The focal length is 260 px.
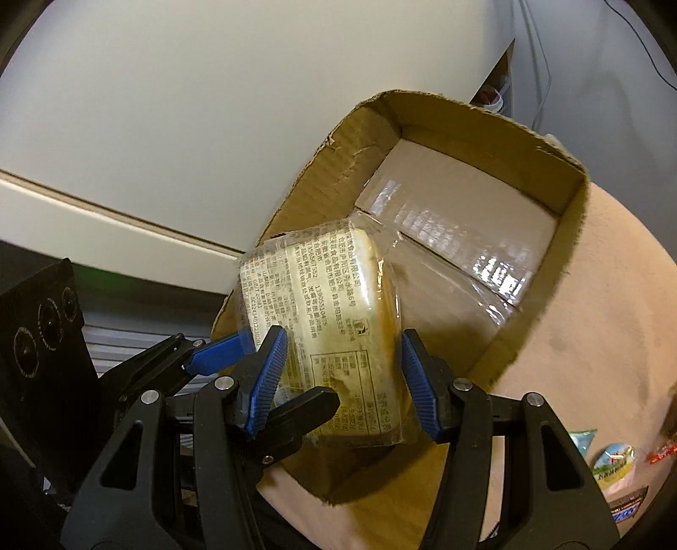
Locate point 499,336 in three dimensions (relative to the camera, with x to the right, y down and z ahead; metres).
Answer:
(0.102, 0.044, 0.141)

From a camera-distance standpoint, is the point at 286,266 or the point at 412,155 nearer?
the point at 286,266

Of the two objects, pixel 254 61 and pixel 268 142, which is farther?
pixel 268 142

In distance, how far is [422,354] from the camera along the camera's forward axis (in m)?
0.093

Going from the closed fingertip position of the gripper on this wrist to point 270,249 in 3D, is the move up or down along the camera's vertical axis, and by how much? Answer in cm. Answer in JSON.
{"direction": "up", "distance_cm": 4.6}

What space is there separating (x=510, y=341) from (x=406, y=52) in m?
0.275

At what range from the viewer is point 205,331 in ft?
1.326

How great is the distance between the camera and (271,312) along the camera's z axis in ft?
0.412

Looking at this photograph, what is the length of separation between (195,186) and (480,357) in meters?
0.228

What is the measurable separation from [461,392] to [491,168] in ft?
0.523

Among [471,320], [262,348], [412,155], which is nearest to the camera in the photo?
[262,348]

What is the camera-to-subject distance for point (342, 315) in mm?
109

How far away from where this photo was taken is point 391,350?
0.347ft

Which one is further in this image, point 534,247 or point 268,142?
point 268,142

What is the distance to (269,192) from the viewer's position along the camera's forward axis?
207mm

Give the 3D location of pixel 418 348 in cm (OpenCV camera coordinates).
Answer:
(3.1, 3.2, 9.7)

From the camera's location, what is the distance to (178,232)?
6.70 inches

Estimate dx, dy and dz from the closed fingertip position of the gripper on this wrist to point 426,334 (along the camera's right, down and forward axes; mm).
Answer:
(58, 9, 38)

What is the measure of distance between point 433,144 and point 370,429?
202 millimetres

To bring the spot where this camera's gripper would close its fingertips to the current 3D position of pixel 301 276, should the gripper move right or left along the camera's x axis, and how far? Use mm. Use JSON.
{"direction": "left", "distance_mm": 20}

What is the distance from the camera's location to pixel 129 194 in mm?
124

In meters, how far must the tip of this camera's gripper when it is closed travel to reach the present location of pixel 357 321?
0.028

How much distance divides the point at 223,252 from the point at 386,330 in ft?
0.525

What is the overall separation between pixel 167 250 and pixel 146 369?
0.293ft

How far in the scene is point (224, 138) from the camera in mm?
152

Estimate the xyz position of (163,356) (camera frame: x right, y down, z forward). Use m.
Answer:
(-0.113, 0.056, 0.130)

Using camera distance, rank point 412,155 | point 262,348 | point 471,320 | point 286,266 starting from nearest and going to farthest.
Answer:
point 262,348 < point 286,266 < point 471,320 < point 412,155
